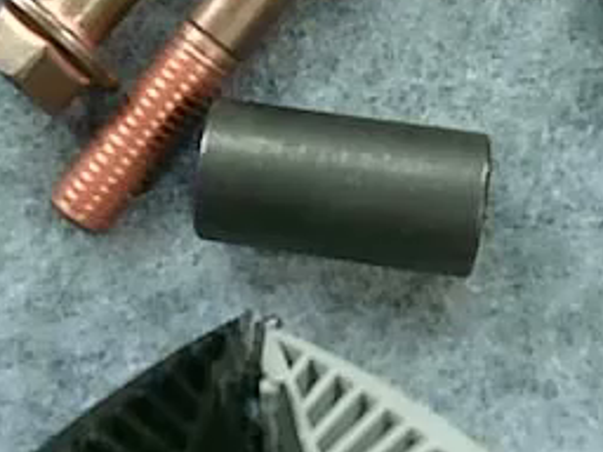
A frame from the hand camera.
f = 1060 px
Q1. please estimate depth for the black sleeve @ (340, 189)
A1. approx. 12.2 centimetres

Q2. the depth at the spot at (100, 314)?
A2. approx. 14.0 centimetres

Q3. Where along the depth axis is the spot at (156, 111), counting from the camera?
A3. approx. 13.3 centimetres

